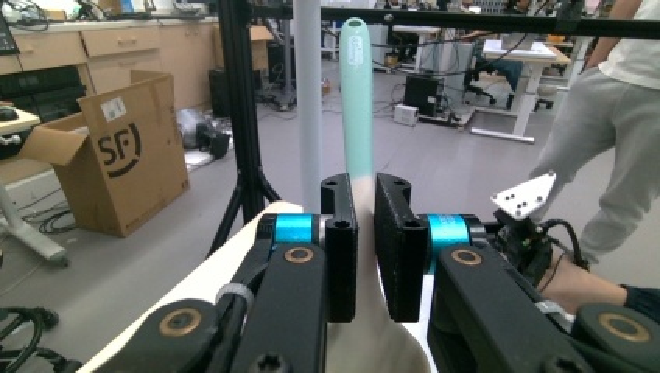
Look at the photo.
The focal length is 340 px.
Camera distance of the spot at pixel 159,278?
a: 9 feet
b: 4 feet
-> b
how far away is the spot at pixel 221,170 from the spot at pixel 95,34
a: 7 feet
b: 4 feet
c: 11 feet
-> b
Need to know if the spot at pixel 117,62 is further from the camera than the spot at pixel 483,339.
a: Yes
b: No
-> a
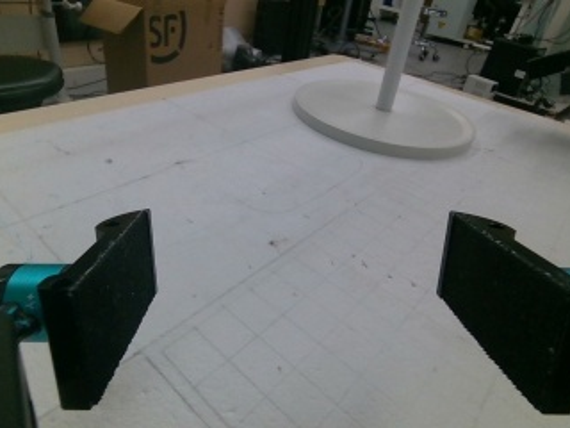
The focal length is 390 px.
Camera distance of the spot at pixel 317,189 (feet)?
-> 1 foot.
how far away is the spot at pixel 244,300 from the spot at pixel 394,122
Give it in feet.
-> 1 foot.
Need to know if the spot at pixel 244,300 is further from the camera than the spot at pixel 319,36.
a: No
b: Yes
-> a
